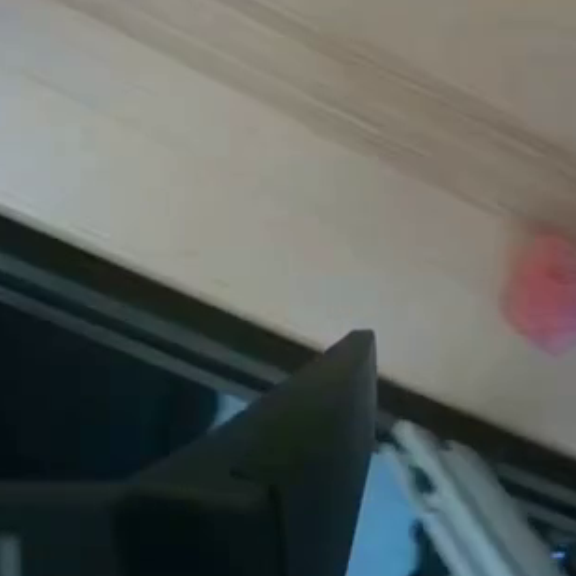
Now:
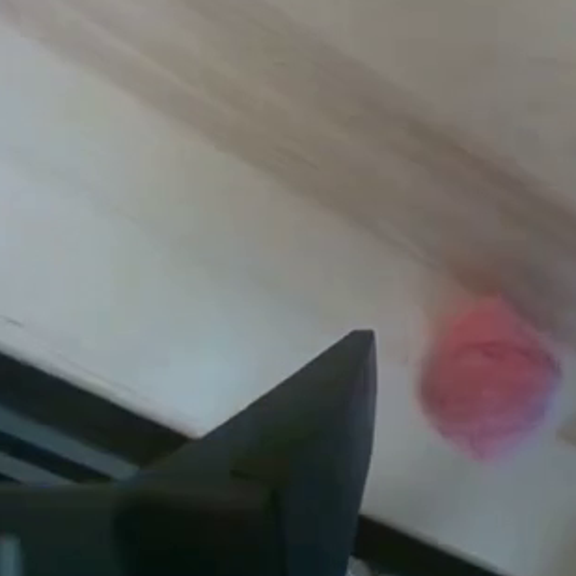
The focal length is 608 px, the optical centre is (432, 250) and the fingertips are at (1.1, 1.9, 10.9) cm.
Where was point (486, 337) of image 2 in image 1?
[547, 264]
